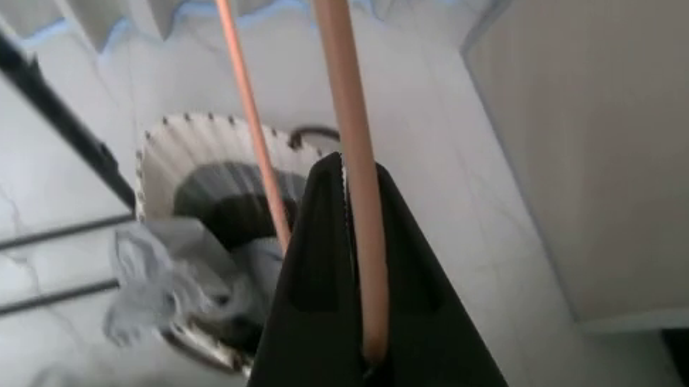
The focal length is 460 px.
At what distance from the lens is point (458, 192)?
1.219m

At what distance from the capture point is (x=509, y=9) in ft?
3.840

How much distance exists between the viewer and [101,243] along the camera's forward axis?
1016 mm

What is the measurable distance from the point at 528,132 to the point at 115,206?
102.6cm

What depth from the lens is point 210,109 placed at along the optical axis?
3.815 feet

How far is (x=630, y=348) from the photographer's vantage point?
1.177 meters

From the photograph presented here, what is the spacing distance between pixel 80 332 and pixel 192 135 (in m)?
0.570

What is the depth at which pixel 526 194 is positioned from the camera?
1.230 m

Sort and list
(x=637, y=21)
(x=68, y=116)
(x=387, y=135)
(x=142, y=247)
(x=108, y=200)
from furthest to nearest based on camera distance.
(x=387, y=135), (x=108, y=200), (x=637, y=21), (x=142, y=247), (x=68, y=116)

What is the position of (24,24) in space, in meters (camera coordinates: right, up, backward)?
(-0.816, 0.431, -1.088)

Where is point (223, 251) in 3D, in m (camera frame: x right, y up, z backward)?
(-0.212, -0.100, -0.785)

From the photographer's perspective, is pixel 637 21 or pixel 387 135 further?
pixel 387 135

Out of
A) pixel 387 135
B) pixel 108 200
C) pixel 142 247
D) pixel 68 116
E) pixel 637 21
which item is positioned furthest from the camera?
pixel 387 135

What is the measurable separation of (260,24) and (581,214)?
949mm

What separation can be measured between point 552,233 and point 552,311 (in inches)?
7.46

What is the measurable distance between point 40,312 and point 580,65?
1286mm

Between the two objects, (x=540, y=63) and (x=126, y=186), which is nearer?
(x=126, y=186)

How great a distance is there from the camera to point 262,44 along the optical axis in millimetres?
1248

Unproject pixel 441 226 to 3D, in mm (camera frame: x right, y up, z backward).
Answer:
(239, -80, -1181)

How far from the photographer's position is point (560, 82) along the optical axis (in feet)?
3.512

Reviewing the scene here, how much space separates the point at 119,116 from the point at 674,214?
1217mm

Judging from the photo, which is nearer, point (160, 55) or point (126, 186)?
point (126, 186)

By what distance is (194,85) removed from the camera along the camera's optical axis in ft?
3.859
